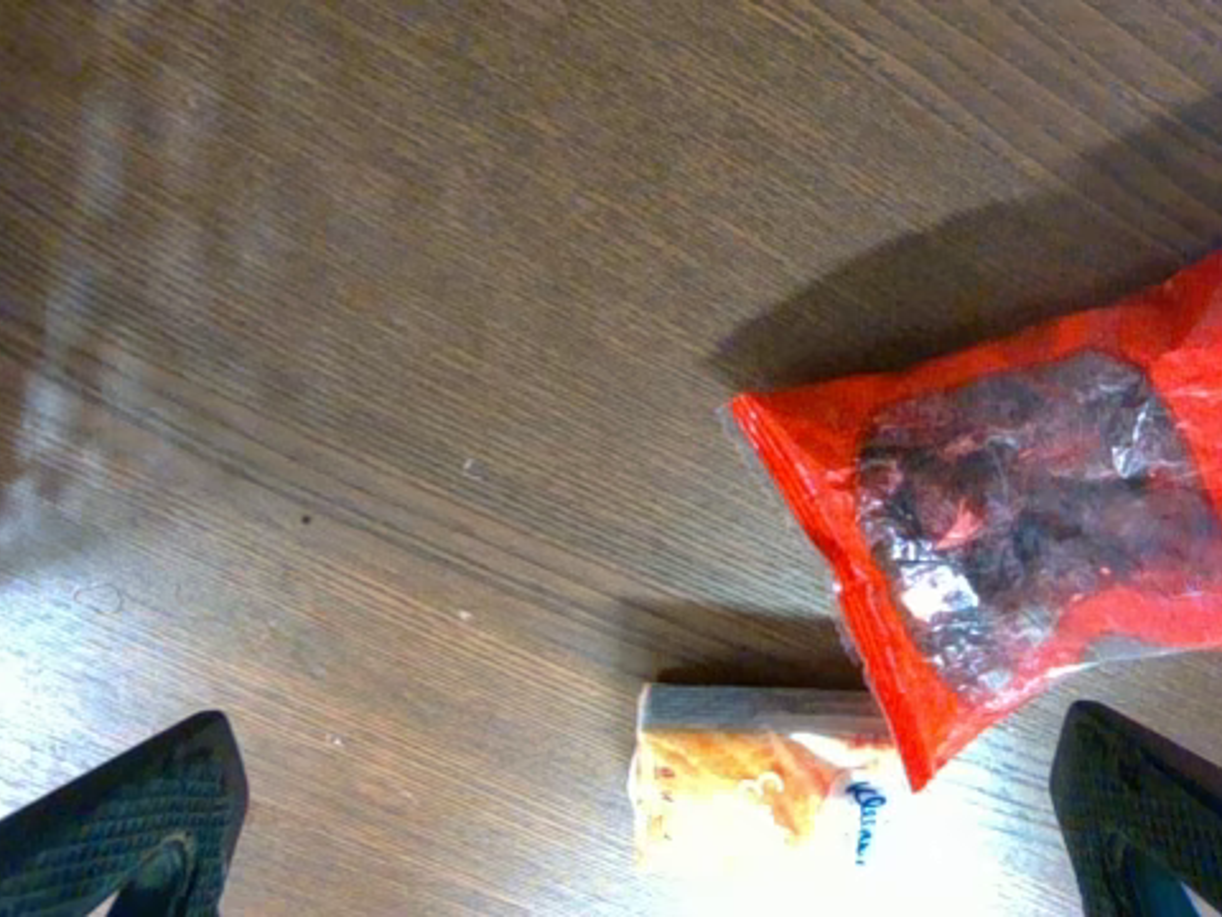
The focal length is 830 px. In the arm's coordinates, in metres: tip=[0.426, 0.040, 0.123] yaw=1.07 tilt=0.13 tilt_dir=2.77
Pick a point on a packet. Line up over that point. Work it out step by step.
Packet: at (1151, 480)
Going straight down, the gripper lands at: (658, 425)
Offset right in the image: about 0.110 m
Offset up in the image: about 0.002 m
Image right, in the arm's axes = (cos(yaw), sin(yaw)) = (cos(1.07), sin(1.07)) = (0.480, 0.877)
Image up, in the arm's axes = (-sin(yaw), cos(yaw)) = (-0.877, 0.480)
Move = offset right * image right + offset up * image up = 0.110 * (0.480, 0.877) + 0.002 * (-0.877, 0.480) = (0.051, 0.097) m
New position = tip + move = (0.426, 0.040) + (0.051, 0.097) = (0.477, 0.137) m
Distance to move = sqrt(0.051^2 + 0.097^2) = 0.110 m
Lined up already (within 0.02 m)? 0.110 >= 0.02, so no
